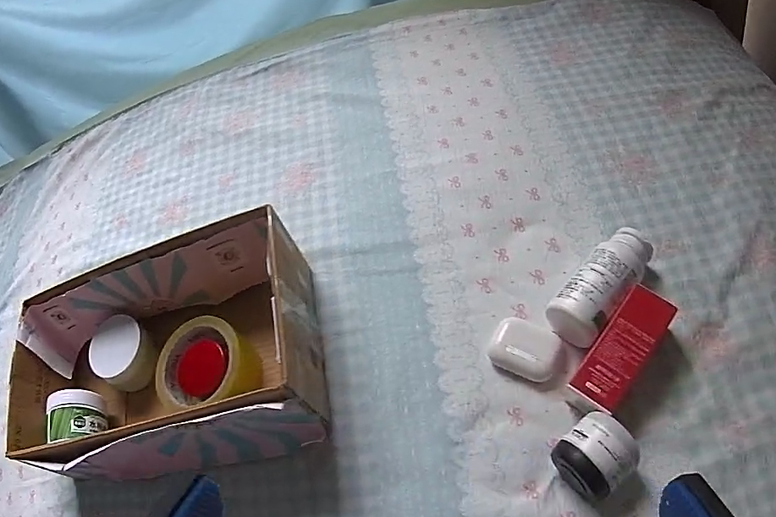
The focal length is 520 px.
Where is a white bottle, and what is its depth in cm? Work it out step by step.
Location: (580, 311)
Opposite edges: (578, 268), (618, 299)
Span in the image = sqrt((618 - 578)^2 + (299 - 268)^2) = 51 px
True span: about 4.0 cm
Depth = focal length * true span / span in the image = 520 * 4.0 / 51 = 40.8 cm
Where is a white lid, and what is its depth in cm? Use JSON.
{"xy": [77, 395], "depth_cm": 40.2}
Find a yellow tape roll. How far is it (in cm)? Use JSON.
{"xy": [241, 360], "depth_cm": 41.3}
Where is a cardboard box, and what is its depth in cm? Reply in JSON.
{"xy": [641, 319], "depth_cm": 37.4}
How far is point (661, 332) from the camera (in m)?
0.366
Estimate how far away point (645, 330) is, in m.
0.370
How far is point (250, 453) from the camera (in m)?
0.396
